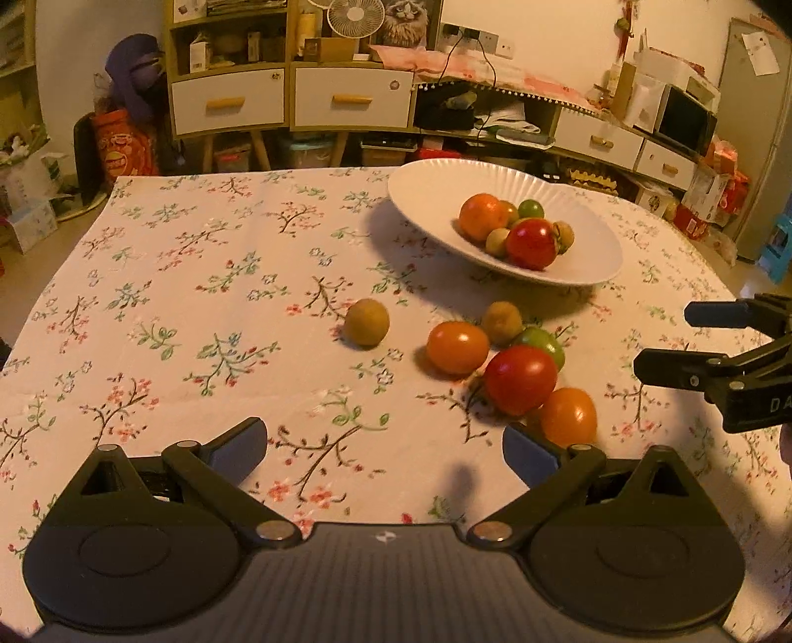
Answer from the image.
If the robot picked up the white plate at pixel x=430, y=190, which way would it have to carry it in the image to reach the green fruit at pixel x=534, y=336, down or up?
down
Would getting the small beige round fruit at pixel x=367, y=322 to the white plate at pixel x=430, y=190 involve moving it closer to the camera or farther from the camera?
farther
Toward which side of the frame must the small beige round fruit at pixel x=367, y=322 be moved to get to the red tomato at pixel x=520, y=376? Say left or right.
right
